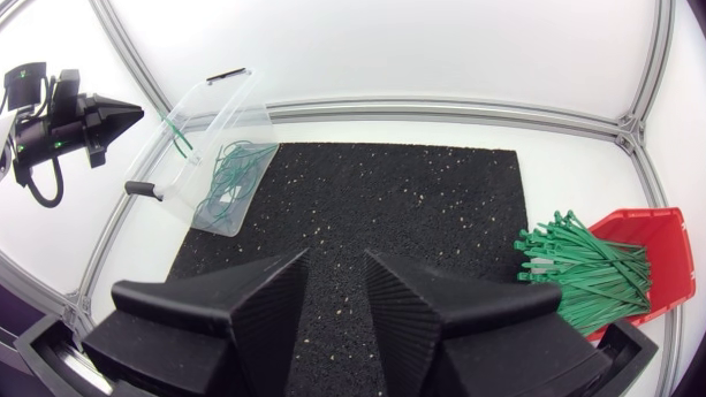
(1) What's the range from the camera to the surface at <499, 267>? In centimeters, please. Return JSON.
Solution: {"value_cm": 30.6}
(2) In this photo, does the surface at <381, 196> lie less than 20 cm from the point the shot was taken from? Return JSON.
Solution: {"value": false}
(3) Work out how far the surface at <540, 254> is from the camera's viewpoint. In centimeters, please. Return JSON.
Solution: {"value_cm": 21.9}
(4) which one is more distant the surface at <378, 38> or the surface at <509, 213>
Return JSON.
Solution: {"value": "surface at <378, 38>"}
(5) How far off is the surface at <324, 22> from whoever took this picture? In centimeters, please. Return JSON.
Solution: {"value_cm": 40.8}
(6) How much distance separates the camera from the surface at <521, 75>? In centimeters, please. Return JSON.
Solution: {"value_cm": 39.2}
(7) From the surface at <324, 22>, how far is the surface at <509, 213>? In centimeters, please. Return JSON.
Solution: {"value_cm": 46.0}
